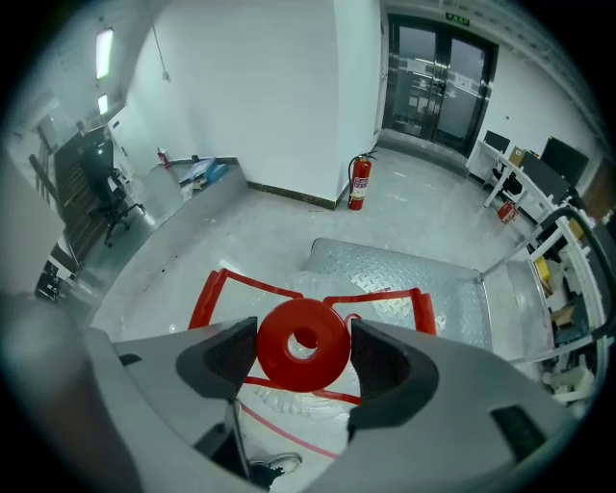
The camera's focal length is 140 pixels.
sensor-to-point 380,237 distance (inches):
39
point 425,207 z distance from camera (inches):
45
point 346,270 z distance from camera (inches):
26
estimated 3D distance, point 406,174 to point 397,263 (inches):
62
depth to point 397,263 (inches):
26
